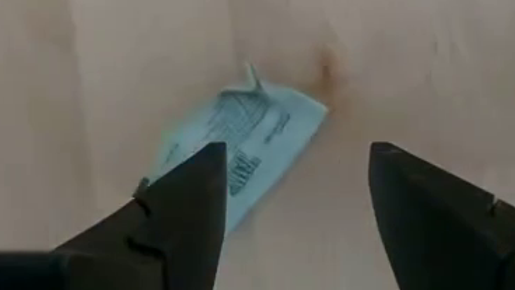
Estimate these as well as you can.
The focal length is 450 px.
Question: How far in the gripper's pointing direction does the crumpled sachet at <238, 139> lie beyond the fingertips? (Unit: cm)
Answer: 2.7 cm

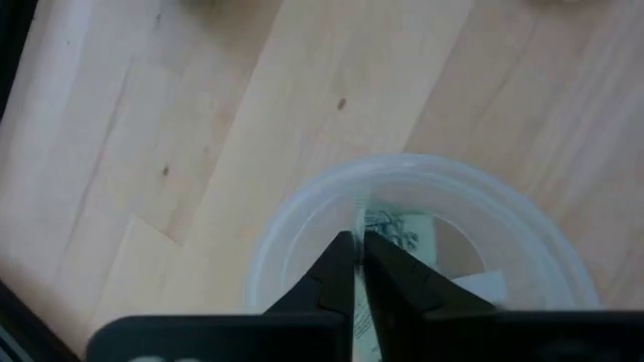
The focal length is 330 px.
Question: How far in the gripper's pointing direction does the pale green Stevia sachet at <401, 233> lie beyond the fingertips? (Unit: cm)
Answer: 3.5 cm

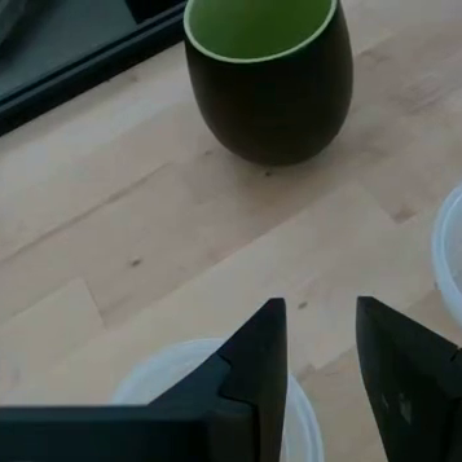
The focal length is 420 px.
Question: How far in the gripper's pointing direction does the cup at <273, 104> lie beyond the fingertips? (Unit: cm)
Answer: 14.4 cm

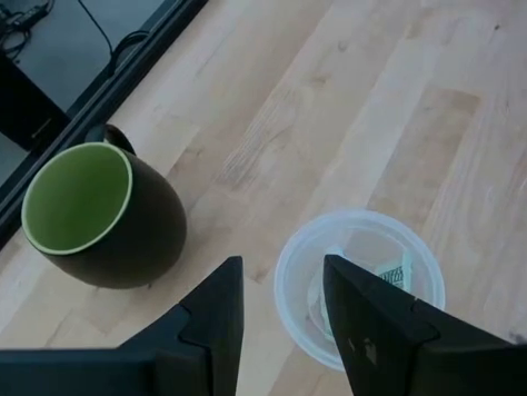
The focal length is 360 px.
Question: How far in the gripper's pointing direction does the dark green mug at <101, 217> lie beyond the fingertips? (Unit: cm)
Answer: 16.9 cm

